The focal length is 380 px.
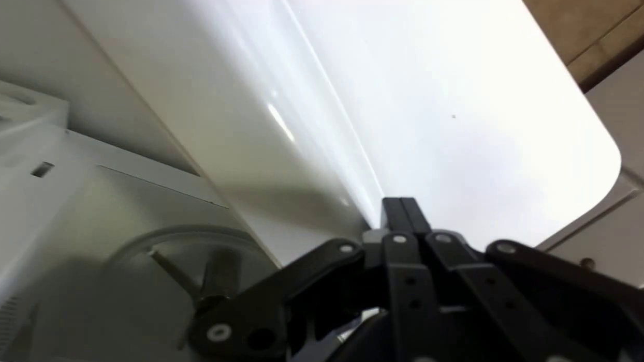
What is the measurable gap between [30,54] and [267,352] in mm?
460

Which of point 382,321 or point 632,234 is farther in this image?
point 632,234

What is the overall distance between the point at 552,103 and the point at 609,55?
980 mm

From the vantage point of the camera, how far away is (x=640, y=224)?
83.7 centimetres

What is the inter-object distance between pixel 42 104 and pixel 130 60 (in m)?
0.351

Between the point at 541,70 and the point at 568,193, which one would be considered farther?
the point at 568,193

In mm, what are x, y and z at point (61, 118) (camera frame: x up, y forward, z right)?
(68, 413, -280)

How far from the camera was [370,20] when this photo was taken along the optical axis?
398mm

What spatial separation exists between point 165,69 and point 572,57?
4.589 feet

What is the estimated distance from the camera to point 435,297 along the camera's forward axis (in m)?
0.091

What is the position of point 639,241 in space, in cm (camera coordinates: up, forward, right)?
(-13.3, 81.9, 69.1)

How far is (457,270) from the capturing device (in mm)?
103

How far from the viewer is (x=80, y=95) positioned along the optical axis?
0.425 meters

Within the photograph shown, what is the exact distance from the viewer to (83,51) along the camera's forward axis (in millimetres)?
401

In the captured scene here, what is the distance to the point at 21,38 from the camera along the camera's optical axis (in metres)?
0.391

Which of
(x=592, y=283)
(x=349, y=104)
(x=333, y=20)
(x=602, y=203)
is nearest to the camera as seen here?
(x=592, y=283)

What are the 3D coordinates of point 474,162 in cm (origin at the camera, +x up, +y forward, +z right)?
(2.5, 49.6, 20.1)

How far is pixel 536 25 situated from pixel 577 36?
3.199 feet

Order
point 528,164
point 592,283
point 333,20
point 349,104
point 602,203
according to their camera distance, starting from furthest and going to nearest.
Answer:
point 602,203, point 528,164, point 349,104, point 333,20, point 592,283

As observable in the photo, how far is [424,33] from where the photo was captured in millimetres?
407

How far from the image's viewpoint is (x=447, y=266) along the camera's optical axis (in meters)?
0.110

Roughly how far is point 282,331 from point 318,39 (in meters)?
0.368

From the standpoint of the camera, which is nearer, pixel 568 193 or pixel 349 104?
pixel 349 104
